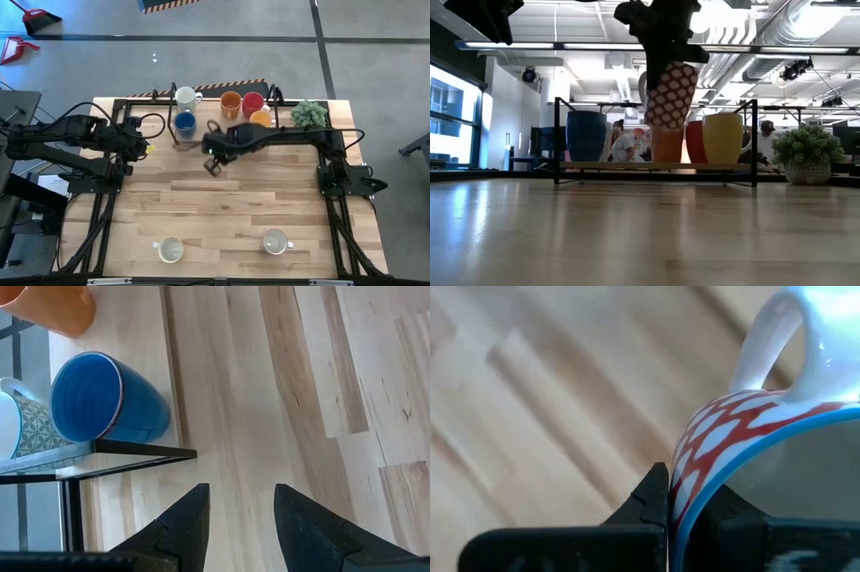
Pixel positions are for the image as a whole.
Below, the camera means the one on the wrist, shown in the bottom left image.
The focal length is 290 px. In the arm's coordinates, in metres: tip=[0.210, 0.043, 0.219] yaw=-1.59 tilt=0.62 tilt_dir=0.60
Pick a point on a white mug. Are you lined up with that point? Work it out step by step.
White mug: at (6, 427)
Going straight down, the gripper lands at: (308, 492)
Offset right in the image ~ -0.274 m
Offset up in the image ~ 0.065 m
Image right, in the arm's axes = (cos(yaw), sin(yaw)) = (cos(-1.59), sin(-1.59)) = (-0.019, -1.000)
Image up, in the arm's axes = (-sin(yaw), cos(yaw)) = (1.000, -0.019)
Move = offset right * image right + offset up * image up = -0.274 * (-0.019, -1.000) + 0.065 * (1.000, -0.019) = (0.070, 0.273) m
Goal = tip + move = (0.210, 0.043) + (0.070, 0.273) = (0.280, 0.316) m
Distance to move = sqrt(0.070**2 + 0.273**2) = 0.282 m
Lined up (within 0.02 m)? 0.282 >= 0.02, so no
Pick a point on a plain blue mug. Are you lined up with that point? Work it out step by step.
Plain blue mug: at (106, 399)
Going straight down, the gripper lands at: (308, 492)
Offset right in the image ~ -0.198 m
Offset up in the image ~ 0.100 m
Image right, in the arm's axes = (cos(yaw), sin(yaw)) = (cos(-1.59), sin(-1.59)) = (-0.019, -1.000)
Image up, in the arm's axes = (-sin(yaw), cos(yaw)) = (1.000, -0.019)
Move = offset right * image right + offset up * image up = -0.198 * (-0.019, -1.000) + 0.100 * (1.000, -0.019) = (0.104, 0.196) m
Goal = tip + move = (0.210, 0.043) + (0.104, 0.196) = (0.314, 0.239) m
Distance to move = sqrt(0.104**2 + 0.196**2) = 0.222 m
Lined up (within 0.02 m)? 0.222 >= 0.02, so no
